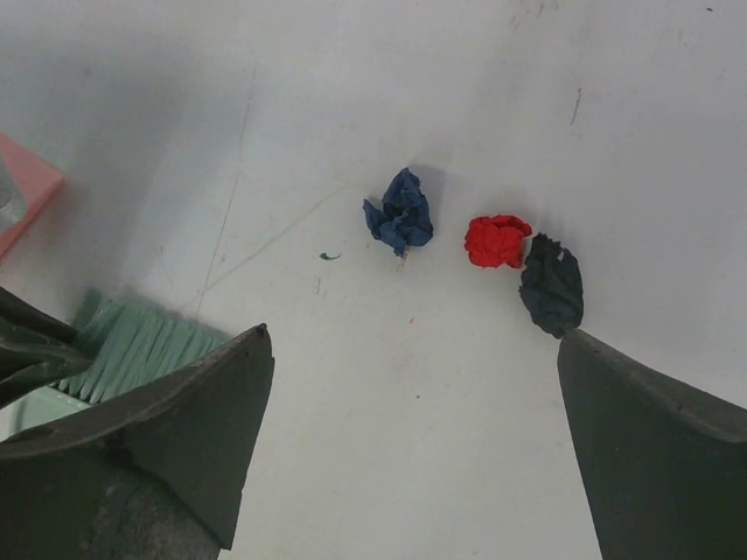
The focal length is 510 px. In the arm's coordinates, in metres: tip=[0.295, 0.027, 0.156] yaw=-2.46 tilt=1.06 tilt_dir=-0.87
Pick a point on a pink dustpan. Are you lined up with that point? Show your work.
Pink dustpan: pixel (39, 180)
Where the gripper would land if it went straight down: (423, 351)
Offset right in the picture ≈ -0.241 m
Offset up in the picture ≈ 0.106 m
Picture right, in the arm's axes = (cos(yaw), sin(yaw)) = (cos(-2.46), sin(-2.46)) = (-0.777, -0.630)
Picture up, in the arm's axes = (-sin(yaw), cos(yaw)) = (0.630, -0.777)
Move = offset right × picture right + offset up × picture up = -0.241 × (-0.777, -0.630) + 0.106 × (0.630, -0.777) = (0.254, 0.069) m
New position = tip + move = (0.295, 0.027) + (0.254, 0.069) = (0.549, 0.096) m
Distance to move = √(0.254² + 0.069²) = 0.263 m
Lined up (within 0.02 m)? 0.263 ≥ 0.02, so no
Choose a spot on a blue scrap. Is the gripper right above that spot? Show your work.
Blue scrap: pixel (399, 224)
Where the gripper would land if it went straight down: (423, 351)
Offset right in the picture ≈ -0.013 m
Offset up in the picture ≈ 0.067 m
Picture right, in the arm's axes = (cos(yaw), sin(yaw)) = (cos(-2.46), sin(-2.46)) = (-0.777, -0.630)
Picture up, in the arm's axes = (-sin(yaw), cos(yaw)) = (0.630, -0.777)
Move = offset right × picture right + offset up × picture up = -0.013 × (-0.777, -0.630) + 0.067 × (0.630, -0.777) = (0.052, -0.044) m
New position = tip + move = (0.295, 0.027) + (0.052, -0.044) = (0.347, -0.017) m
Distance to move = √(0.052² + (-0.044)²) = 0.068 m
Lined up (within 0.02 m)? 0.068 ≥ 0.02, so no
